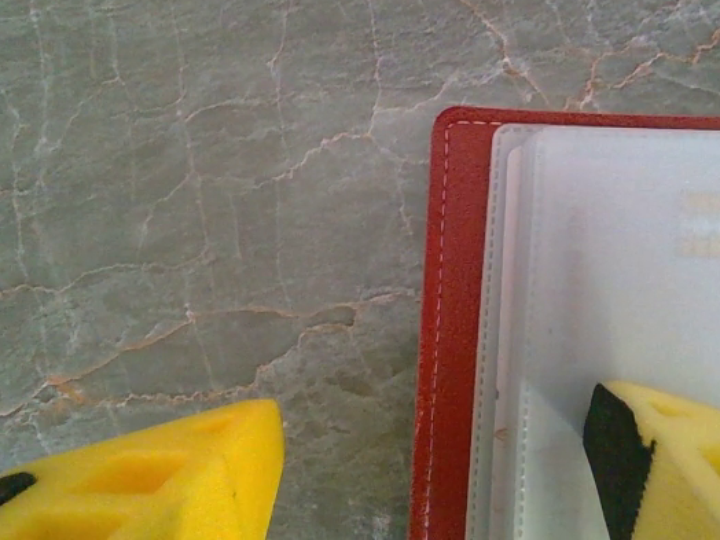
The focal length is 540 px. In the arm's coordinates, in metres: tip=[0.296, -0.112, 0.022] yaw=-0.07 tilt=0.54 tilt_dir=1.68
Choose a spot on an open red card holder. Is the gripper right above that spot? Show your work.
Open red card holder: at (455, 334)
Going straight down, the gripper lands at: (445, 391)
Error right in the picture ≈ 0.002 m
Error up in the picture ≈ 0.011 m
Picture right, in the arm's axes = (cos(yaw), sin(yaw)) = (cos(-0.07), sin(-0.07)) = (0.998, -0.070)
Picture up, in the arm's axes = (-sin(yaw), cos(yaw)) = (0.070, 0.998)
Move = error right × picture right + error up × picture up = 0.002 × (0.998, -0.070) + 0.011 × (0.070, 0.998) = (0.003, 0.011) m
Target = tip + move = (0.296, -0.112) + (0.003, 0.011) = (0.299, -0.101) m
Length of the move = √(0.003² + 0.011²) = 0.011 m
Lined up (within 0.02 m)? 0.011 < 0.02, so yes
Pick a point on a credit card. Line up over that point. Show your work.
Credit card: at (684, 293)
Going straight down, the gripper lands at: (445, 391)
Error right in the picture ≈ 0.043 m
Error up in the picture ≈ 0.019 m
Picture right, in the arm's axes = (cos(yaw), sin(yaw)) = (cos(-0.07), sin(-0.07)) = (0.998, -0.070)
Picture up, in the arm's axes = (-sin(yaw), cos(yaw)) = (0.070, 0.998)
Move = error right × picture right + error up × picture up = 0.043 × (0.998, -0.070) + 0.019 × (0.070, 0.998) = (0.044, 0.016) m
Target = tip + move = (0.296, -0.112) + (0.044, 0.016) = (0.340, -0.096) m
Length of the move = √(0.044² + 0.016²) = 0.047 m
Lined up to begin with (within 0.02 m)? 0.047 ≥ 0.02, so no
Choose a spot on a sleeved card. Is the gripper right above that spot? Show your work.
Sleeved card: at (712, 279)
Going straight down, the gripper lands at: (445, 391)
Error right in the picture ≈ 0.047 m
Error up in the picture ≈ 0.021 m
Picture right, in the arm's axes = (cos(yaw), sin(yaw)) = (cos(-0.07), sin(-0.07)) = (0.998, -0.070)
Picture up, in the arm's axes = (-sin(yaw), cos(yaw)) = (0.070, 0.998)
Move = error right × picture right + error up × picture up = 0.047 × (0.998, -0.070) + 0.021 × (0.070, 0.998) = (0.048, 0.018) m
Target = tip + move = (0.296, -0.112) + (0.048, 0.018) = (0.344, -0.094) m
Length of the move = √(0.048² + 0.018²) = 0.051 m
Lined up (within 0.02 m)? 0.051 ≥ 0.02, so no
